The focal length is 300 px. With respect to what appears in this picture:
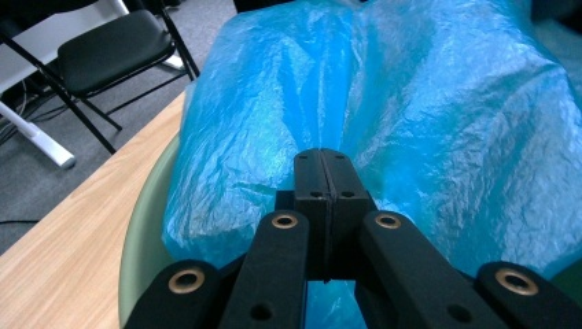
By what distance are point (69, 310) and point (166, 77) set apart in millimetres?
1505

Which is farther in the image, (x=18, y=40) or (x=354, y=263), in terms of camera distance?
(x=18, y=40)

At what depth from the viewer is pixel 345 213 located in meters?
0.08

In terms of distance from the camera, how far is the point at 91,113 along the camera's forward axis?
5.141 feet

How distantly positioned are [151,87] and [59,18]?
1.633 ft

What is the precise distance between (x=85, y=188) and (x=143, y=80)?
1.41 metres

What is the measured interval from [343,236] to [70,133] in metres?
1.83

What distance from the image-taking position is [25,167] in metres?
1.41

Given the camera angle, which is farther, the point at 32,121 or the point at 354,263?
the point at 32,121

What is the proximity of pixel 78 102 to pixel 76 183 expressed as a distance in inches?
24.11

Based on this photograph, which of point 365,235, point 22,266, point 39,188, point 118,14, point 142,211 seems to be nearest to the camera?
point 365,235

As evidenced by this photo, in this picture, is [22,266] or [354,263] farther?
[22,266]

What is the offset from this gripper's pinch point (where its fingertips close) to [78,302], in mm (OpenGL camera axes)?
(-241, -143, -209)

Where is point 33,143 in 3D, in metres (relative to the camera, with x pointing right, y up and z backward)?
(-1.307, 0.110, -1.501)

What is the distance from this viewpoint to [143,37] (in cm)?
103.0

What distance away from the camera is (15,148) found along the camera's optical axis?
1503 mm

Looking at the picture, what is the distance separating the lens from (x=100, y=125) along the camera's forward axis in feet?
4.89

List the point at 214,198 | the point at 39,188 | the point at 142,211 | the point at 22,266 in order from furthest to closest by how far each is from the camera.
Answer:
the point at 39,188 → the point at 22,266 → the point at 142,211 → the point at 214,198

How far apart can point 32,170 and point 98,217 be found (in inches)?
54.60

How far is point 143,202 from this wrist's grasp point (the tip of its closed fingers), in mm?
81

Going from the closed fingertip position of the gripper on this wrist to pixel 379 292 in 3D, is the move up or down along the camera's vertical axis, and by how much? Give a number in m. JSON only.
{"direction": "down", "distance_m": 0.021}

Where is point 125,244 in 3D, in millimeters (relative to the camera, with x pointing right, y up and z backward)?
(-70, -34, -126)

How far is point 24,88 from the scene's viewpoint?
1627mm

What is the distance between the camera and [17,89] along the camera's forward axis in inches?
63.61

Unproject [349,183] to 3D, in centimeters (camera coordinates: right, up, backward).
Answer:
(1.7, -0.5, -8.6)

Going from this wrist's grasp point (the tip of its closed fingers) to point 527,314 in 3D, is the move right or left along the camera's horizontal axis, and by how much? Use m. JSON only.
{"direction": "right", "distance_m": 0.029}

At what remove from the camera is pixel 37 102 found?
66.39 inches
